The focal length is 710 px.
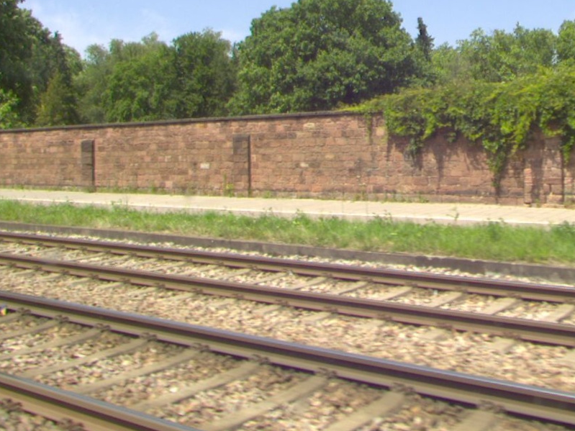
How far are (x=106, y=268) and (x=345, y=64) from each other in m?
57.7

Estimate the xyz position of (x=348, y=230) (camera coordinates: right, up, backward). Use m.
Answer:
(0.93, -0.22, -10.63)

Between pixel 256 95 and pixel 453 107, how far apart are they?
54.9m

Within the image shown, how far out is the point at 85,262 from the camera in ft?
32.1

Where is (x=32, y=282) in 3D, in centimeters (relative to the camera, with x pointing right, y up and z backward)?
(-311, -77, -959)

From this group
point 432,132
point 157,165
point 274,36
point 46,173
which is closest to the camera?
point 432,132

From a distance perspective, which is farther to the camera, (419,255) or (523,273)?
(419,255)

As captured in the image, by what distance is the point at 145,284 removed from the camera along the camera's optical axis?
29.7ft

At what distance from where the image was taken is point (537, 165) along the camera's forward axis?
13.8 meters

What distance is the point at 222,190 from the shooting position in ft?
66.2

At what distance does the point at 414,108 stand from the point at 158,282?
28.2ft

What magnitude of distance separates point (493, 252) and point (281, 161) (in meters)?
10.6

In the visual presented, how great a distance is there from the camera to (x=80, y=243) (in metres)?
12.6

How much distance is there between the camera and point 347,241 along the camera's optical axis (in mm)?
10141

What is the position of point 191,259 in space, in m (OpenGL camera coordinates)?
(-1.34, -0.59, -10.69)

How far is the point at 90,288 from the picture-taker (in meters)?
9.01

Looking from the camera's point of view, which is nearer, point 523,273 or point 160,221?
point 523,273

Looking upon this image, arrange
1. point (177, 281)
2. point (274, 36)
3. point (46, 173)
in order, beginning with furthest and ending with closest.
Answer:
point (274, 36) > point (46, 173) > point (177, 281)

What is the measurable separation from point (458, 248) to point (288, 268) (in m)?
2.24

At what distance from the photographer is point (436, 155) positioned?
15.4 metres

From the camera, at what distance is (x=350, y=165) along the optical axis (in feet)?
56.2

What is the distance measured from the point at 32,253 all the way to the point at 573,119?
9.82 metres
